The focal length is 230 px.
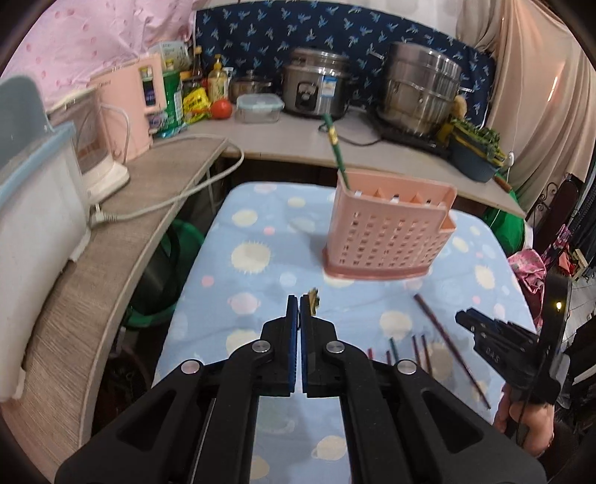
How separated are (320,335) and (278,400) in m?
0.190

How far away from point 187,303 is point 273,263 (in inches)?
5.63

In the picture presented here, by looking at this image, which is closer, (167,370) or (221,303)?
(167,370)

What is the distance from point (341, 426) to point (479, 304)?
31.2cm

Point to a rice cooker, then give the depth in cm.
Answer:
[317,89], 62.9 cm

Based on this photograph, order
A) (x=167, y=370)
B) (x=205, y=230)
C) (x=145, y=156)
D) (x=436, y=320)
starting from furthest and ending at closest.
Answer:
(x=205, y=230) → (x=145, y=156) → (x=436, y=320) → (x=167, y=370)

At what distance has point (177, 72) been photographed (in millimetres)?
450

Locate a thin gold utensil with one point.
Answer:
(311, 302)

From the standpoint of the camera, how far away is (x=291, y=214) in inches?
16.83

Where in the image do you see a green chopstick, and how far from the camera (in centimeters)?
(337, 148), 25.7 centimeters

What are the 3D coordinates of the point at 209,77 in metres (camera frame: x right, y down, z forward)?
(-0.347, -0.643, 0.677)

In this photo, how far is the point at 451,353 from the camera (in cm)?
24.9

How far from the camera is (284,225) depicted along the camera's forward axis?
1.326ft

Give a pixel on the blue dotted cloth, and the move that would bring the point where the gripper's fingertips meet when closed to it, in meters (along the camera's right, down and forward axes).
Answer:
(260, 231), offset (-0.065, -0.052, 0.259)

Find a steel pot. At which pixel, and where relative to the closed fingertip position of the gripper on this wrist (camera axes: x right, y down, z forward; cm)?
[421,89], offset (37.4, -50.1, 38.1)

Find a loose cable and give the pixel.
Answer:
[195, 189]

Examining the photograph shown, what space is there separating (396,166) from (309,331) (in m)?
0.577

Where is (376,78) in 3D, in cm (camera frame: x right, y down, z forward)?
(36.1, -75.3, 81.8)

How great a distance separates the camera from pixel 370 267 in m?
0.320

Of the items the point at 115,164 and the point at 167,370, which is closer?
the point at 167,370

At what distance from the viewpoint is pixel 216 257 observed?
1.123 feet

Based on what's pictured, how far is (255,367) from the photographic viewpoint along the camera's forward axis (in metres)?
0.067

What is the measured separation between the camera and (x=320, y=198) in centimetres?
47.0
